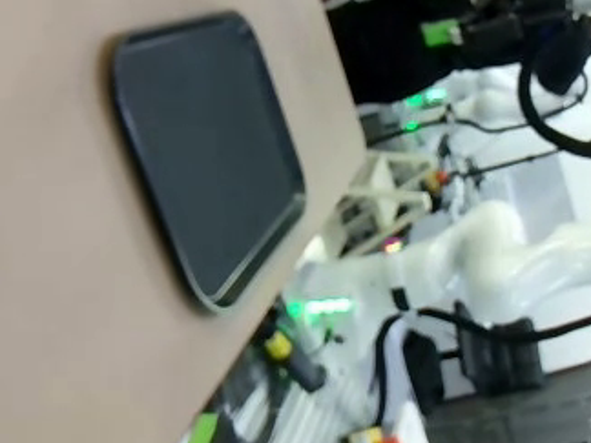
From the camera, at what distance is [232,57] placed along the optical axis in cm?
74.9

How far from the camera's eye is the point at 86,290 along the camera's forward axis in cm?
44.8

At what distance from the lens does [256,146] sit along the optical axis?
76.2 cm

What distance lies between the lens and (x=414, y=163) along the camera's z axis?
2.505m

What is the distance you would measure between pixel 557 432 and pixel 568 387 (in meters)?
0.383

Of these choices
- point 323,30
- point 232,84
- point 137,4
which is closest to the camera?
point 137,4

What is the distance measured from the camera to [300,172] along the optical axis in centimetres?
85.3

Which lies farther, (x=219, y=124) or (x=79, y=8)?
(x=219, y=124)

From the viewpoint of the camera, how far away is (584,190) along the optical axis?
3040mm

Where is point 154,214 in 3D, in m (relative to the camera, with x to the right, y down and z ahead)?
(-0.119, -0.005, 0.548)

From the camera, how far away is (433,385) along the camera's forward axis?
9.867 feet

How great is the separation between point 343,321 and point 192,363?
0.602 metres

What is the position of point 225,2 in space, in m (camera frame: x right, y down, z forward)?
(-0.088, -0.261, 0.767)

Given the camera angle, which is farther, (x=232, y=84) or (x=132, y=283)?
(x=232, y=84)

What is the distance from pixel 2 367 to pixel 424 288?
830mm

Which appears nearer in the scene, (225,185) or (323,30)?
(225,185)

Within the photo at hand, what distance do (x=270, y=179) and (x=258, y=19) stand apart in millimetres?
229

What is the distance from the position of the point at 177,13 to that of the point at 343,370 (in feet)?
2.572

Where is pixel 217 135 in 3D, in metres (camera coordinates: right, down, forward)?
(-0.081, -0.087, 0.678)

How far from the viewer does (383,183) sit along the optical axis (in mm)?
2404

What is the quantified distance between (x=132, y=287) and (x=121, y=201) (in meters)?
0.067

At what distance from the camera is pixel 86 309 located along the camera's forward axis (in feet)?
1.459

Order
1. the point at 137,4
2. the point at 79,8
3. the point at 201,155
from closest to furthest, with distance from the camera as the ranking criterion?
the point at 79,8 → the point at 137,4 → the point at 201,155
